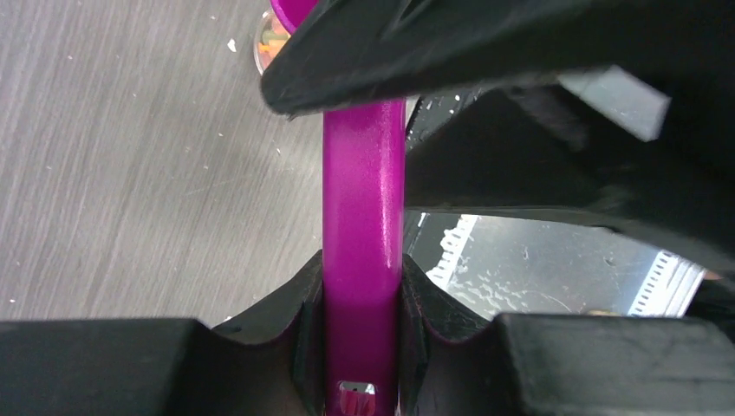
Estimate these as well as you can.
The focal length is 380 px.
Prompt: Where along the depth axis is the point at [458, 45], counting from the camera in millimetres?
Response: 63 mm

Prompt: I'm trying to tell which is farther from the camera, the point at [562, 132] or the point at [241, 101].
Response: The point at [241, 101]

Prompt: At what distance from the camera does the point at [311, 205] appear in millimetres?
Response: 403 mm

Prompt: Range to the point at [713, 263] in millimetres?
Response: 101 mm

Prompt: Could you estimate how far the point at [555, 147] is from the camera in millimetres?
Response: 120 mm

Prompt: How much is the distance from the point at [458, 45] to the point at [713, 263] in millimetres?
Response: 97 mm

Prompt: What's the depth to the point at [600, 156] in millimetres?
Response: 114 mm

